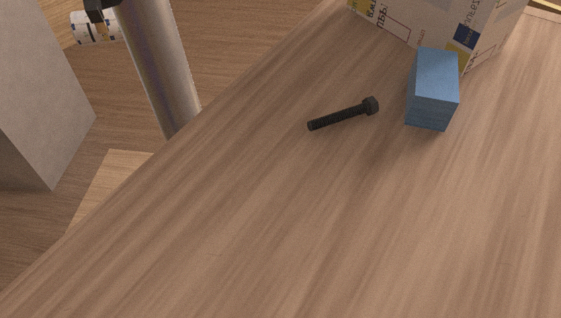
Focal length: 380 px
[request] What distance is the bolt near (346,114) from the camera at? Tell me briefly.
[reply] Depth: 27.5 centimeters.
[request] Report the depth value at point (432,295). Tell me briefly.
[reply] I'd estimate 20.2 centimeters.
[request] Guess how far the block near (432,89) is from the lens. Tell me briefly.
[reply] Maybe 26.2 centimeters.
